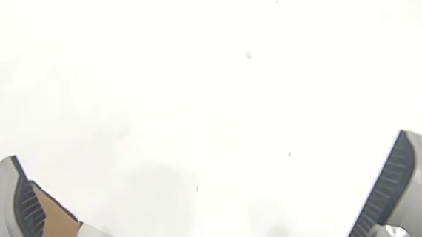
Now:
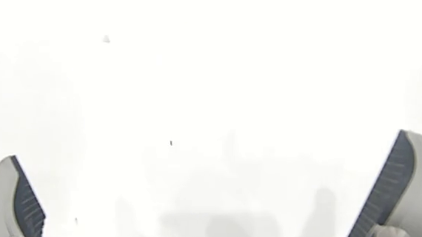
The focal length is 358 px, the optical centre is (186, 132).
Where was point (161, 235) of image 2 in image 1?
[269, 220]
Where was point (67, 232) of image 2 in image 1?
[188, 193]
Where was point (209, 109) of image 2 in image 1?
[326, 136]
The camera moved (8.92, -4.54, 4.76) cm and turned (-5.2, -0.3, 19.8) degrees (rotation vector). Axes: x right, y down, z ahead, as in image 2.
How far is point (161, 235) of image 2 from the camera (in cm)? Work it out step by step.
In image 1: (269, 220)
Lens distortion: small
Without the rotation = (269, 220) rotated by (5.2, 0.3, -19.8) degrees = (289, 154)
Parallax in x = 289 − 161 = 128 px
Pixels from centre = 289 − 186 = 103 px
Depth = (focal length × move right − pixels from centre × move ahead) ÷ parallax = (358 × 8.92 − 103 × 4.76) ÷ 128 = (3193.36 − 490.28) ÷ 128 = 2703.08 ÷ 128 = 21.1 cm
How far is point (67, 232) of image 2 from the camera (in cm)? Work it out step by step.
In image 1: (188, 193)
Lens distortion: small
Without the rotation = (188, 193) rotated by (5.2, 0.3, -19.8) degrees = (205, 156)
Parallax in x = 205 − 67 = 138 px
Pixels from centre = 205 − 186 = 19 px
Depth = (focal length × move right − pixels from centre × move ahead) ÷ parallax = (358 × 8.92 − 19 × 4.76) ÷ 138 = (3193.36 − 90.44) ÷ 138 = 3102.92 ÷ 138 = 22.5 cm
